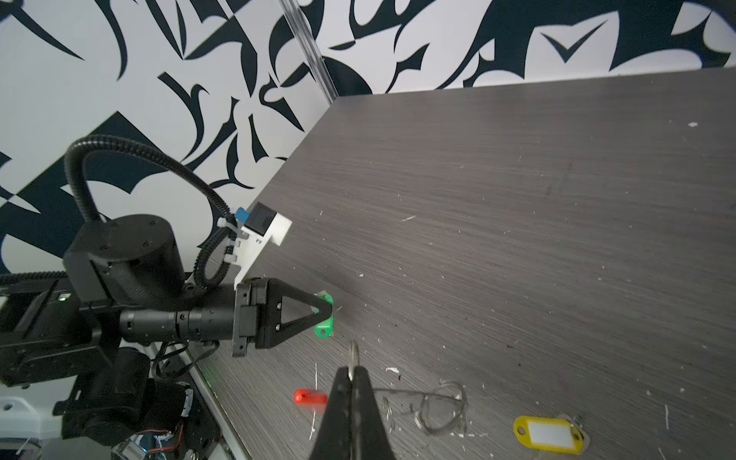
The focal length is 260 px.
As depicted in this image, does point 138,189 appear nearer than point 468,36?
No

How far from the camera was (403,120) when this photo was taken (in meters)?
0.585

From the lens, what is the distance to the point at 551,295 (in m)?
0.282

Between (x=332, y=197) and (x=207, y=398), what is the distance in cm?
38.2

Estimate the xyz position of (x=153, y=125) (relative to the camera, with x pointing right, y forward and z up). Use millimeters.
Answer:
(-416, 545, 213)

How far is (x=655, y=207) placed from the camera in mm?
286

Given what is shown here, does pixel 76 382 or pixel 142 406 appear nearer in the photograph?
pixel 76 382

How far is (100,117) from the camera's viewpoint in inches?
19.09

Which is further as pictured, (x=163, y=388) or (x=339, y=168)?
(x=339, y=168)

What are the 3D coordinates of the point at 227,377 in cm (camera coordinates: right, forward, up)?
(-19.3, 40.4, -21.1)

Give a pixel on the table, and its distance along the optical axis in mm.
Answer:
(518,200), 359 mm

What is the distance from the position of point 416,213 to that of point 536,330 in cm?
21.6

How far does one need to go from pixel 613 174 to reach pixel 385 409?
0.389 metres

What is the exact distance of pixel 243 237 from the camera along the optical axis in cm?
28.3

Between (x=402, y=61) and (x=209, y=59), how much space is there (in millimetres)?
453

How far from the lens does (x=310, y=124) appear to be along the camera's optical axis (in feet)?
2.703

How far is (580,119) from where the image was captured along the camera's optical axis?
0.390m

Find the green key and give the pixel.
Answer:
[322,330]

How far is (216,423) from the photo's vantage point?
0.368 meters
